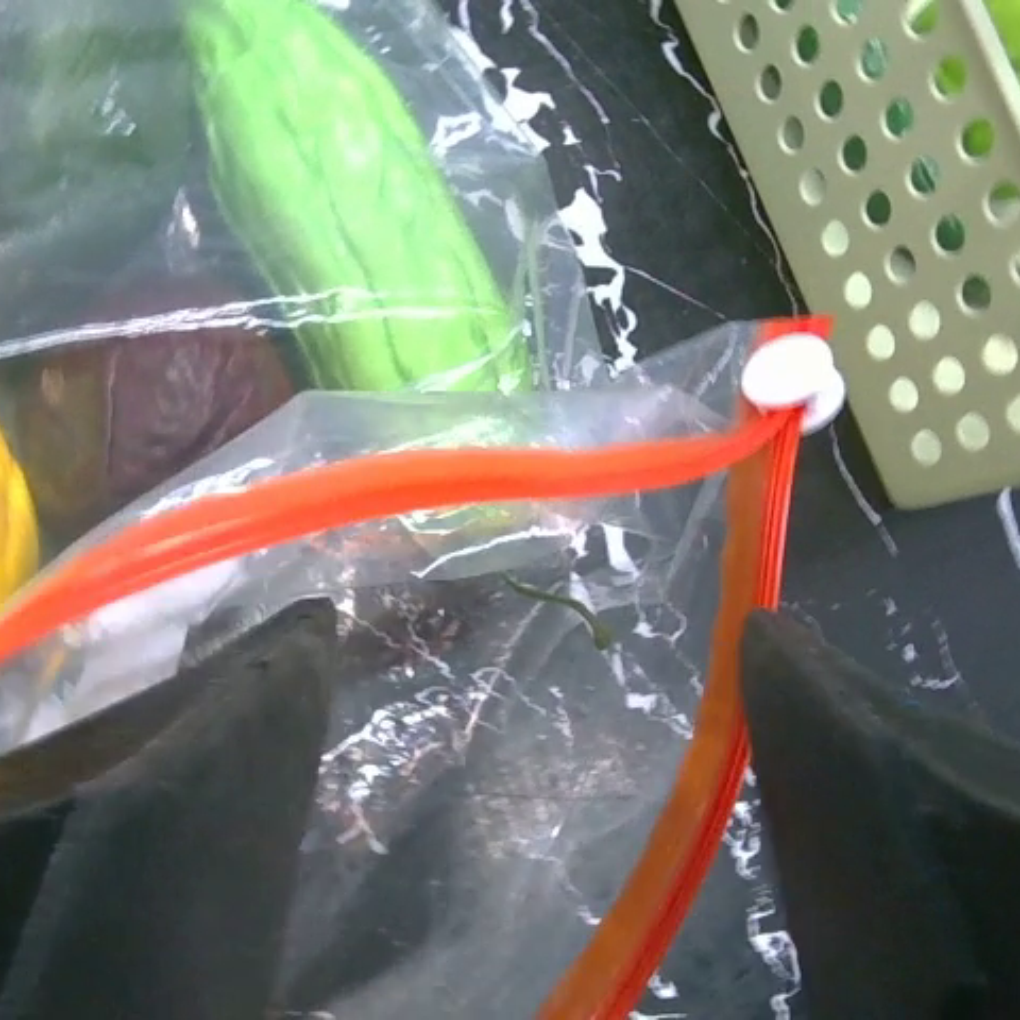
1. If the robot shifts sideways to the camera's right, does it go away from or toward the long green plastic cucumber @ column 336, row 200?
away from
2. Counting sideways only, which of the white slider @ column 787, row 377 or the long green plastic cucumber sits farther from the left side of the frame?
the white slider
